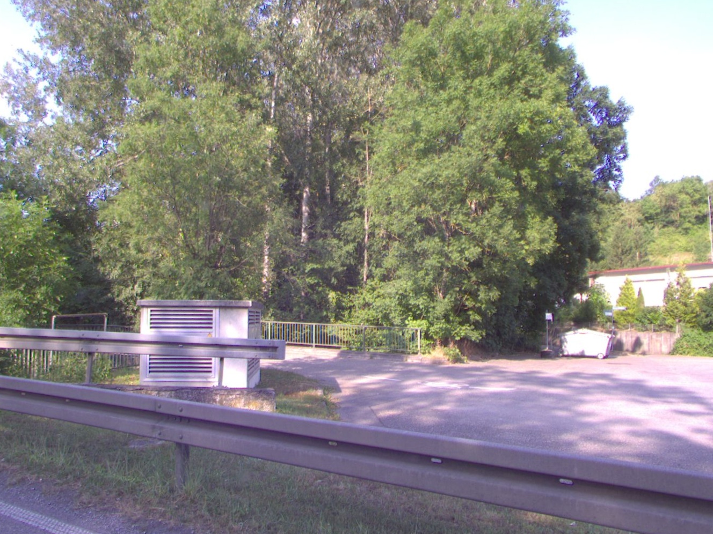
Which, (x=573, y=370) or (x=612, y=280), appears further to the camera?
(x=612, y=280)

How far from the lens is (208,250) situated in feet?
41.4

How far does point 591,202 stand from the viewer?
90.4 feet

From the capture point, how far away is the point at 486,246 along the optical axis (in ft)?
66.4

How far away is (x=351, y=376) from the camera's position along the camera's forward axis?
15.5 metres

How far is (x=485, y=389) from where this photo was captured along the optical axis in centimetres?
1380

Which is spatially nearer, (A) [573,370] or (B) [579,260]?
(A) [573,370]

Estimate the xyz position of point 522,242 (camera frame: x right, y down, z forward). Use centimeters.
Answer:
(638, -90, 2088)

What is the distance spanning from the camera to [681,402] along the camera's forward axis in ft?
40.9

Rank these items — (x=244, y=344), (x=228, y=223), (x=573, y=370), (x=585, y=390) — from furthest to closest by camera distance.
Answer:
1. (x=573, y=370)
2. (x=585, y=390)
3. (x=228, y=223)
4. (x=244, y=344)

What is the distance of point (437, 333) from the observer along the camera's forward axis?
2090cm

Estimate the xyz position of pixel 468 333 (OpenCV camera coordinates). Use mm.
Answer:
(4180, 2441, 20098)

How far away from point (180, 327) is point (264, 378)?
9.93 ft

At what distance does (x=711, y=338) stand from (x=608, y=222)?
20.4 meters

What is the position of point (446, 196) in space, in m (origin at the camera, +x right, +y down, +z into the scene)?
(3.15, -2.37, 18.92)

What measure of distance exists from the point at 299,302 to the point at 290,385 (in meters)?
18.7

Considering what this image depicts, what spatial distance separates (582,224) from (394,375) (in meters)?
12.9

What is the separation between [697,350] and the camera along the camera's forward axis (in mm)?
39729

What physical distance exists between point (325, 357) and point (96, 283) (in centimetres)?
1679

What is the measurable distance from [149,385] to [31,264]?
26.7 feet

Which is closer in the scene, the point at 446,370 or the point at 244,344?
the point at 244,344

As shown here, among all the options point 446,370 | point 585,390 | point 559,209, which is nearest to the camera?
point 585,390

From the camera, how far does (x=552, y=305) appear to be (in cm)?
2962
